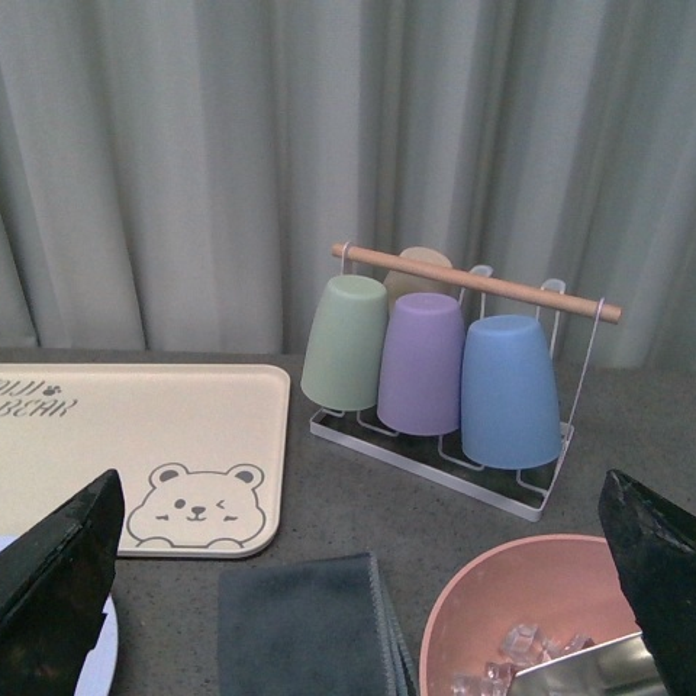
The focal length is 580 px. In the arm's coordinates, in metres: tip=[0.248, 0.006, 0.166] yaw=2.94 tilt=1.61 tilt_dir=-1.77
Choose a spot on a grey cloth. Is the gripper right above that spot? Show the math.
Grey cloth: at (311, 627)
Going straight down, the gripper lands: below the picture
Error right in the picture ≈ -0.013 m
Error up in the picture ≈ 0.174 m
Picture right, in the arm's axes = (cos(yaw), sin(yaw)) = (cos(2.94), sin(2.94)) = (-0.980, 0.200)
Picture up, in the arm's axes = (-sin(yaw), cos(yaw)) = (-0.200, -0.980)
Move = error right · picture right + error up · picture up = -0.013 · (-0.980, 0.200) + 0.174 · (-0.200, -0.980) = (-0.022, -0.173) m
New position = tip + move = (0.248, 0.006) + (-0.022, -0.173) = (0.226, -0.167) m
Length of the move = √((-0.022)² + (-0.173)²) = 0.174 m
Lined up (within 0.02 m)? 0.174 ≥ 0.02, so no
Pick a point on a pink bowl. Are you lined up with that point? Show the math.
Pink bowl: at (556, 580)
Going straight down, the gripper lands: below the picture
Error right in the picture ≈ 0.134 m
Error up in the picture ≈ 0.161 m
Picture right, in the arm's axes = (cos(yaw), sin(yaw)) = (cos(2.94), sin(2.94)) = (-0.980, 0.200)
Picture up, in the arm's axes = (-sin(yaw), cos(yaw)) = (-0.200, -0.980)
Move = error right · picture right + error up · picture up = 0.134 · (-0.980, 0.200) + 0.161 · (-0.200, -0.980) = (-0.164, -0.131) m
New position = tip + move = (0.248, 0.006) + (-0.164, -0.131) = (0.084, -0.125) m
Length of the move = √((-0.164)² + (-0.131)²) = 0.210 m
Lined up (within 0.02 m)? 0.210 ≥ 0.02, so no
